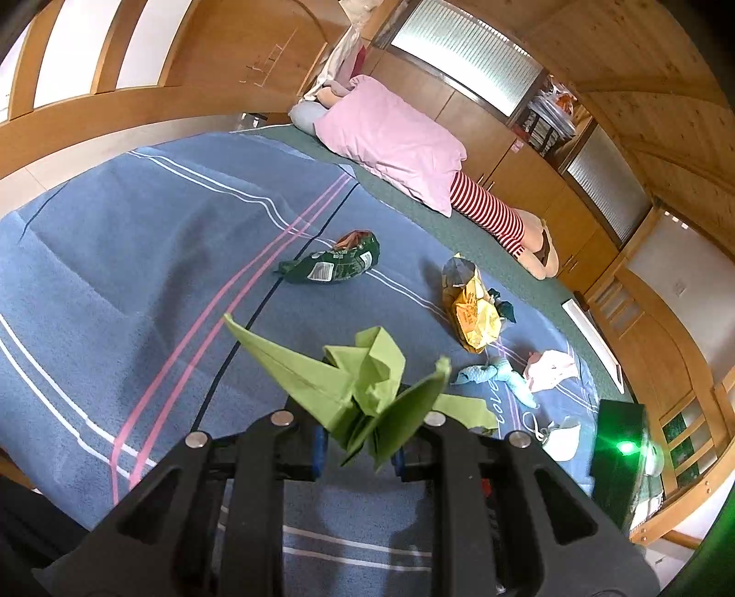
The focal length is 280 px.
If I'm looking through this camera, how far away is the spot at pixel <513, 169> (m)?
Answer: approx. 1.169 metres
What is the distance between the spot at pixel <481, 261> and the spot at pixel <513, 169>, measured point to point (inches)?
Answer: approx. 33.7 inches
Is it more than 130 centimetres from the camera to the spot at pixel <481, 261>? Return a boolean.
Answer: false
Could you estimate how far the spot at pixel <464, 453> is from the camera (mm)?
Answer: approx. 61 millimetres
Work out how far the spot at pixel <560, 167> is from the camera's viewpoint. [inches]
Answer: approx. 44.2 inches
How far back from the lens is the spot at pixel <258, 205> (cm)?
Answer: approx. 32.2 centimetres
